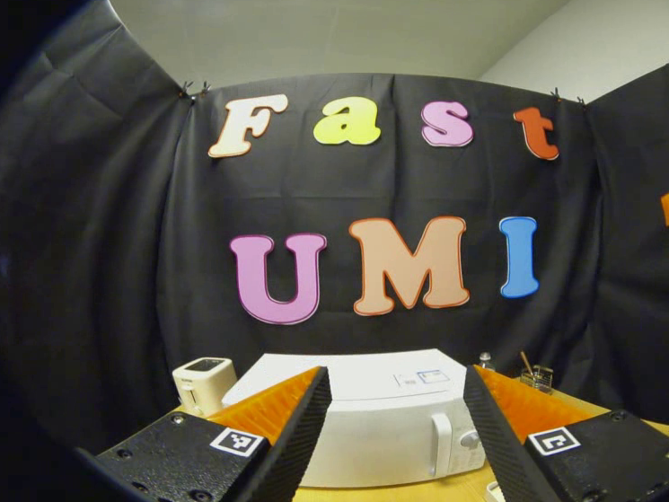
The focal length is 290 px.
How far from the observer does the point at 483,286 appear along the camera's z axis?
0.757 meters

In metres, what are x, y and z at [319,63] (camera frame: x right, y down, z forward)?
(-0.251, -1.936, 2.127)

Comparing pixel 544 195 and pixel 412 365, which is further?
pixel 544 195

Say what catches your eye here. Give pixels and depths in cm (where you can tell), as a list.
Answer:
- vertical handle [441, 444]: 31.3 cm
- microwave oven [382, 427]: 33.7 cm
- glass jar [536, 376]

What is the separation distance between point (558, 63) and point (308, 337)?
215.7 cm

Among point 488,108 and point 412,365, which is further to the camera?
point 488,108

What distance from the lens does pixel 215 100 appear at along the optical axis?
3.331 ft

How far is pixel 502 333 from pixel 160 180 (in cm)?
129.7

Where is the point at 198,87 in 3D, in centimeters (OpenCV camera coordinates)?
(-69.6, -83.5, 103.5)

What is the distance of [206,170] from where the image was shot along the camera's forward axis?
0.925 metres

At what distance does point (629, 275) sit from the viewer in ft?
1.802

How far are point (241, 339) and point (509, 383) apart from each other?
0.857 meters

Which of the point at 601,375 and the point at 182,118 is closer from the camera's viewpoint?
the point at 601,375

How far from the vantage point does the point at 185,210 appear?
2.970ft

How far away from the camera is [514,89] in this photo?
859 mm

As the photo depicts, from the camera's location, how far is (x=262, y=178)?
2.898 ft

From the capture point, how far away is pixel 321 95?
943 mm

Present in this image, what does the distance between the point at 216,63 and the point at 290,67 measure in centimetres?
74.6
